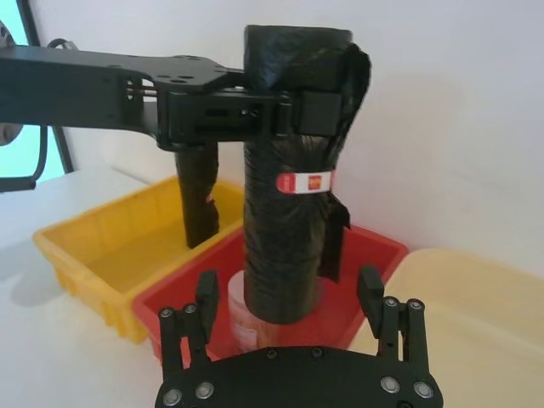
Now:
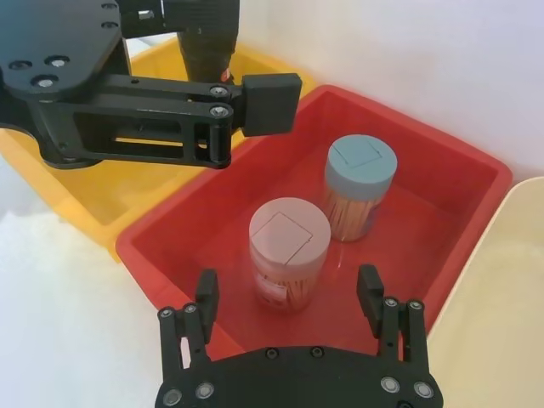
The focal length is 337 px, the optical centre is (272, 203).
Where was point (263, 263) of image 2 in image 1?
[239, 311]
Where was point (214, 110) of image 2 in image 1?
moved
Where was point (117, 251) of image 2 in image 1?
[132, 309]
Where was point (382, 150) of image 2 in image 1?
hidden
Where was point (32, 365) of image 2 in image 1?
out of view
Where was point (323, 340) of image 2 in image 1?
hidden
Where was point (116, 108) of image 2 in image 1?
moved
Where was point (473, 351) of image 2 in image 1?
hidden
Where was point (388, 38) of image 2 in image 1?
hidden
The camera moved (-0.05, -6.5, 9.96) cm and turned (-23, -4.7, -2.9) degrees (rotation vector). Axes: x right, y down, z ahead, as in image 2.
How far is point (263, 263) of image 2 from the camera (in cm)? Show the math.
Match in image 1: (239, 311)
Lens distortion: small
With the camera's turn undone = (239, 311) rotated by (23, 4.7, 2.9) degrees = (266, 171)
Shift in y = 171 − 263 = -92 px
Pixels from centre = 171 − 203 = -32 px
Depth = (focal length × move down − pixels from centre × move ahead) / shift = (337 × (-6.5) − (-32) × 9.96) / (-92) = (-2190.5 − (-318.72)) / (-92) = -1871.78 / (-92) = 20.3 cm
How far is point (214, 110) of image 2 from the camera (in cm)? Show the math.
Match in image 1: it moved, so can't triangulate
Estimated depth ≈ 8.9 cm
